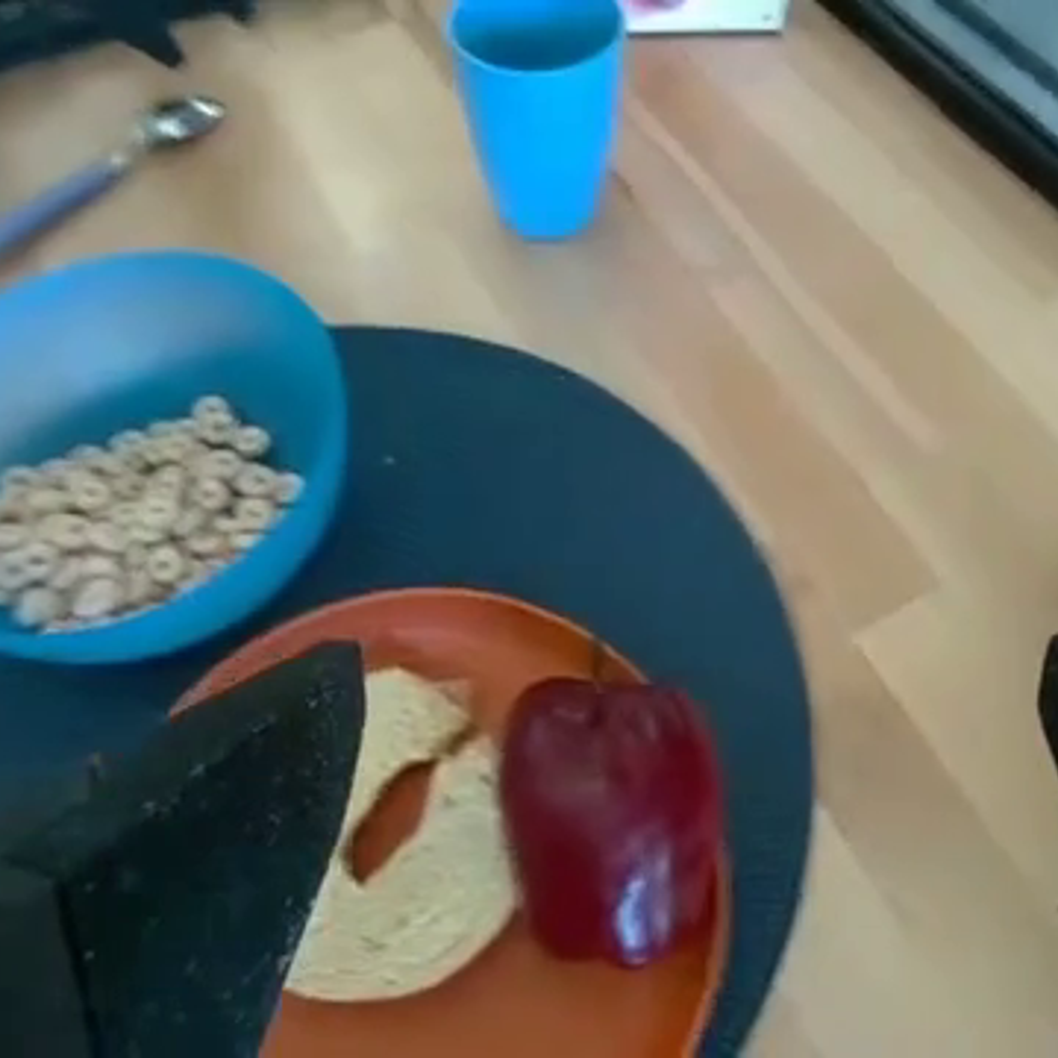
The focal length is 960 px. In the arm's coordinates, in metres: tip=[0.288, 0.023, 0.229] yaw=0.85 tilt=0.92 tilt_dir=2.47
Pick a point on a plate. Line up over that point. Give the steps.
Plate: at (530, 1003)
Where the gripper would land: (683, 957)
Gap right in the picture ~ -0.048 m
Gap up in the picture ~ -0.012 m
Picture right, in the arm's axes = (cos(yaw), sin(yaw)) = (cos(0.85), sin(0.85)) = (0.660, 0.751)
Picture up, in the arm's axes = (-sin(yaw), cos(yaw)) = (-0.751, 0.660)
Move = gap right * picture right + gap up * picture up = -0.048 * (0.660, 0.751) + (-0.012) * (-0.751, 0.660) = (-0.023, -0.044) m
Goal = tip + move = (0.288, 0.023) + (-0.023, -0.044) = (0.265, -0.021) m
Length of the move = sqrt((-0.023)**2 + (-0.044)**2) = 0.050 m
Lined up already (within 0.02 m)? 0.050 >= 0.02, so no
